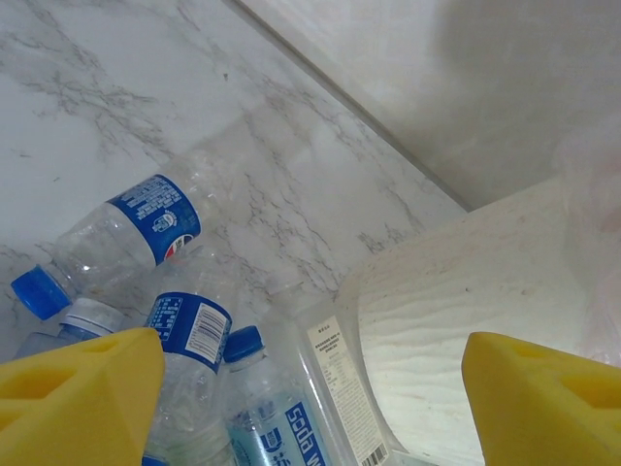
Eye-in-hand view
Prompt: What distance is there between the blue-labelled bottle at (270,421) and the white cap at (91,316)? Answer in cm. Reply in plain English.
Response: The 3D distance between the blue-labelled bottle at (270,421) and the white cap at (91,316) comes to 13.9 centimetres.

Prompt: Judging by the image, how wide do you think the white cap at (91,316) is? Answer in cm. Reply in plain English.
Response: A gripper closing on the white cap at (91,316) needs an opening of about 1.8 centimetres.

